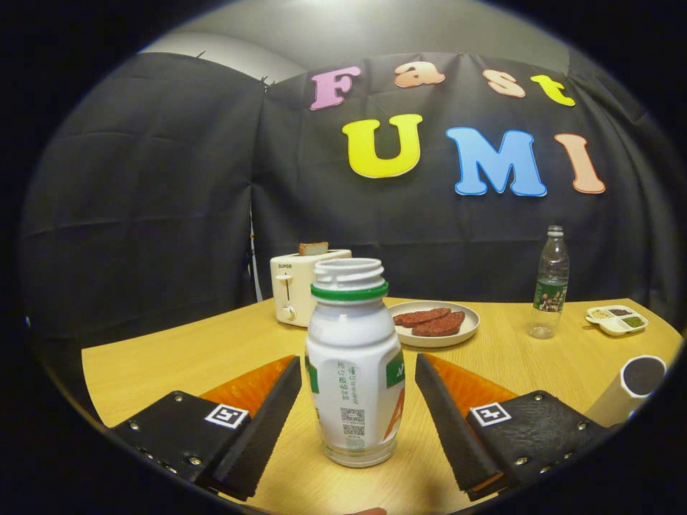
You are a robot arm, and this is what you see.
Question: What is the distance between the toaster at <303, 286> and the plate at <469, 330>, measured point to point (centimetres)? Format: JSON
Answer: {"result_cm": 28.6}

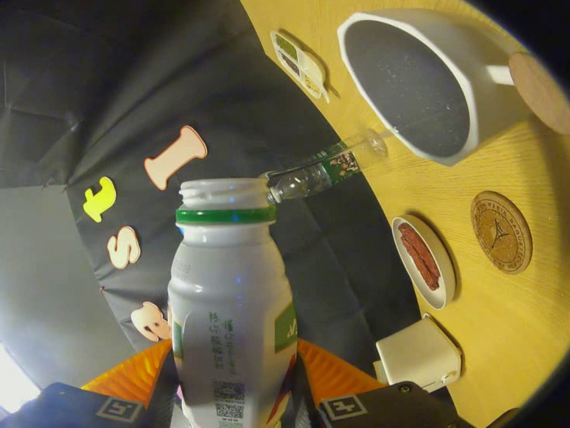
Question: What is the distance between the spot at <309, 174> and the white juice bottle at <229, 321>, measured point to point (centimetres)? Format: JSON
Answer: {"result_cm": 32.9}

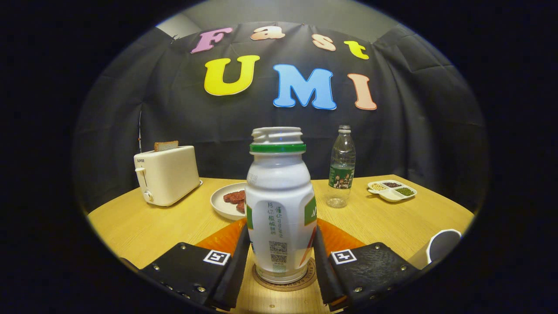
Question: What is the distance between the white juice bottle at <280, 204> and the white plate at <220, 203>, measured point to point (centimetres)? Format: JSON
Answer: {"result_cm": 23.9}

